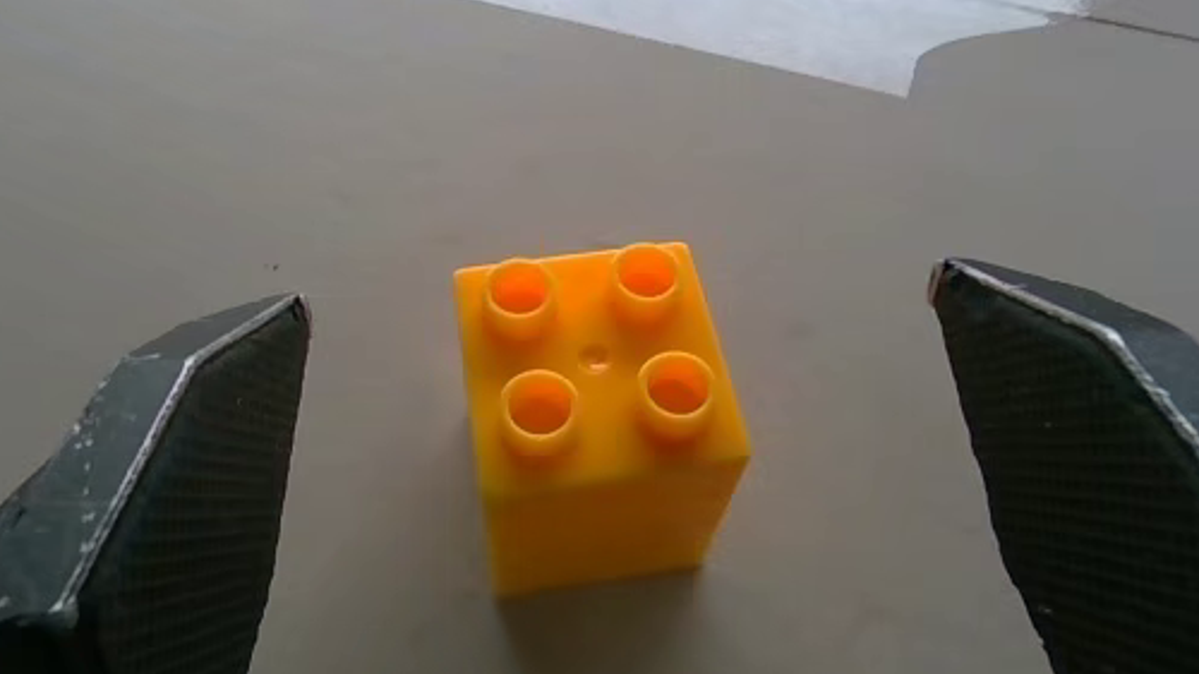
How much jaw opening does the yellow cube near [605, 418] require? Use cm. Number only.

3

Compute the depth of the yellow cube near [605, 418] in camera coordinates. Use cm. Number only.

11

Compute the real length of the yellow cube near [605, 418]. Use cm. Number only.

5

